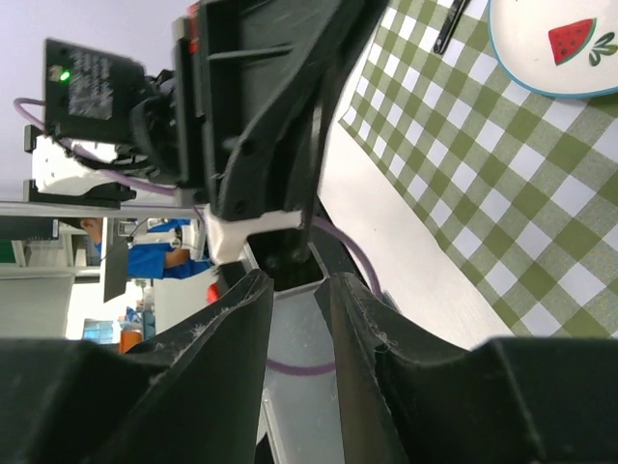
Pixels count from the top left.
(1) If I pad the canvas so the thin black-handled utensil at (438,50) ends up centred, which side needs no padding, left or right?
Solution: left
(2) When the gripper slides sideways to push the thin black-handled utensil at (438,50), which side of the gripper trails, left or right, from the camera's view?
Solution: left
